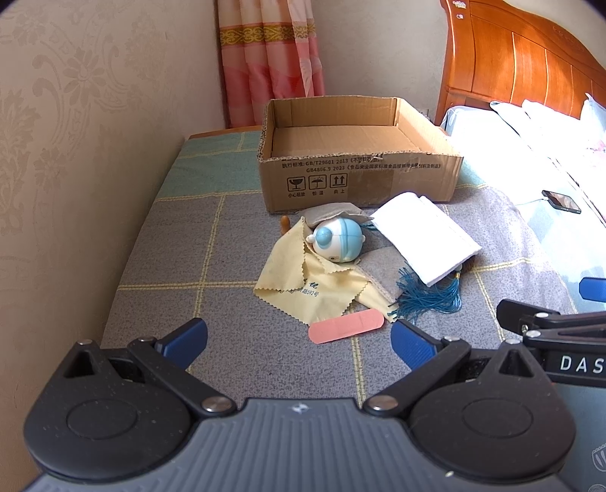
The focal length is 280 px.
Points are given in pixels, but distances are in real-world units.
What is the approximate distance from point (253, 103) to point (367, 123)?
0.487 m

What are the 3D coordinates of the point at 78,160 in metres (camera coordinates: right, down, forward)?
(-0.245, -0.104, 0.227)

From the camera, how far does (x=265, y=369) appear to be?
0.222m

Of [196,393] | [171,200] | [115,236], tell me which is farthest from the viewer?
[171,200]

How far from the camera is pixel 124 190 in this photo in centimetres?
32.8

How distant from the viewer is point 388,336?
23.6cm

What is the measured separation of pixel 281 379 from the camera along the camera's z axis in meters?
0.215

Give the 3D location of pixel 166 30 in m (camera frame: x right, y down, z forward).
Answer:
(-0.255, -0.426, 0.362)

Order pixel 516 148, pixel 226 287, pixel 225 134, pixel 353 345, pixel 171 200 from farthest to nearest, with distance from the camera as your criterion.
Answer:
1. pixel 516 148
2. pixel 225 134
3. pixel 171 200
4. pixel 226 287
5. pixel 353 345

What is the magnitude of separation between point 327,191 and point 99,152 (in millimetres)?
288

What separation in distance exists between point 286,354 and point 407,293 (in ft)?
0.398

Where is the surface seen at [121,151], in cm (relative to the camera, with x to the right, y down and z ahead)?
(-24.5, -14.1, 31.1)

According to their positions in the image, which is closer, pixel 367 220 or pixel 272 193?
pixel 367 220

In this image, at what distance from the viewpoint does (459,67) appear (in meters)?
0.873

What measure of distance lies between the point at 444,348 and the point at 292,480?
0.078m

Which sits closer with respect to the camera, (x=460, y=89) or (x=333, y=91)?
(x=460, y=89)

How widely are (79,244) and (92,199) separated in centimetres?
5.7

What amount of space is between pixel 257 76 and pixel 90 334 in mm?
832

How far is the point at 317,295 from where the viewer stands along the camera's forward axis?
26.2cm

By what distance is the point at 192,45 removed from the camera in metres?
0.500

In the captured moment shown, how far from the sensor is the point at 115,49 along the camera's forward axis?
0.797 ft

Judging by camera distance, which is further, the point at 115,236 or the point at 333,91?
the point at 333,91

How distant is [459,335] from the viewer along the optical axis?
0.749 ft
